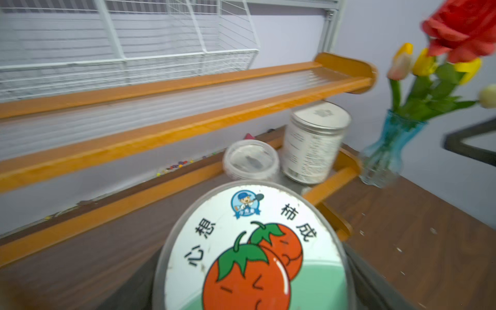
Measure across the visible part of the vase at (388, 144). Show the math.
Real span ~ 18.8 cm
Edge pixels: (368, 184), (403, 117)
Span in the image = sqrt((403 - 368)**2 + (184 - 117)**2) = 76 px
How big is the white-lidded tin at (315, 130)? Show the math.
Real span ~ 12.3 cm
Edge pixels: (295, 180), (327, 102)
Span in the image = sqrt((327 - 295)**2 + (180 - 102)**2) = 84 px
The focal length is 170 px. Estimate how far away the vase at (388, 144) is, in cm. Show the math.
Depth = focal length * real span / span in the image = 170 * 18.8 / 76 = 42.1 cm
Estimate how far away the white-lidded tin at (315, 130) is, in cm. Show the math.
Depth = focal length * real span / span in the image = 170 * 12.3 / 84 = 24.9 cm
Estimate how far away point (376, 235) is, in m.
0.384
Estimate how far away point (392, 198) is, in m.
0.464
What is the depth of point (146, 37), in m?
0.350
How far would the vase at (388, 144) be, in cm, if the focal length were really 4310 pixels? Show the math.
Depth = focal length * real span / span in the image = 4310 * 18.8 / 76 = 1066.2 cm
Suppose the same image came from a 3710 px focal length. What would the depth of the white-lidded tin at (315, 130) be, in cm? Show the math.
Depth = focal length * real span / span in the image = 3710 * 12.3 / 84 = 543.2 cm
